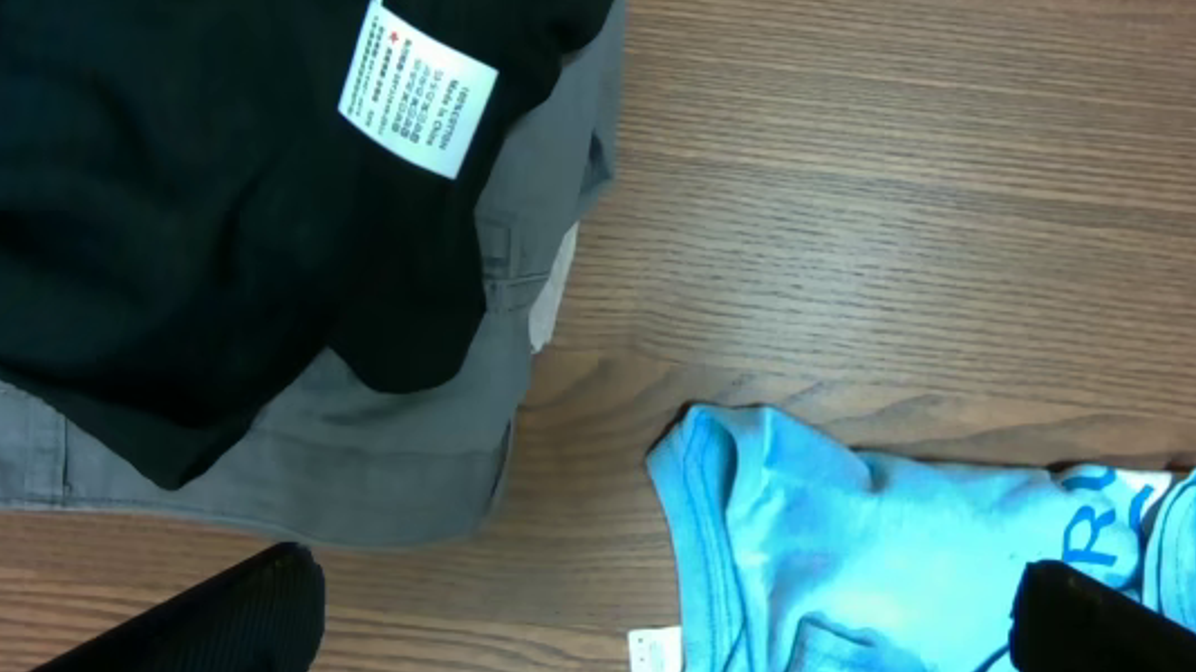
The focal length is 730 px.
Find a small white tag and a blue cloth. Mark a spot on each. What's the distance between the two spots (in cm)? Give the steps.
Small white tag: at (417, 88), depth ≈ 15.0 cm
Blue cloth: at (856, 552), depth ≈ 32.0 cm
Gap in the image plane ≈ 20.0 cm
Depth gap = 32.0 − 15.0 = 17.0 cm
Straight-line distance = √(gap in the image plane² + depth gap²) = √(20.0² + 17.0²) = 26.2 cm
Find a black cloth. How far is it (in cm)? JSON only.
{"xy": [200, 238], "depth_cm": 16.8}
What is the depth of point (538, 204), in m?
0.232
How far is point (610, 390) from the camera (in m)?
0.316
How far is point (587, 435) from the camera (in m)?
0.317
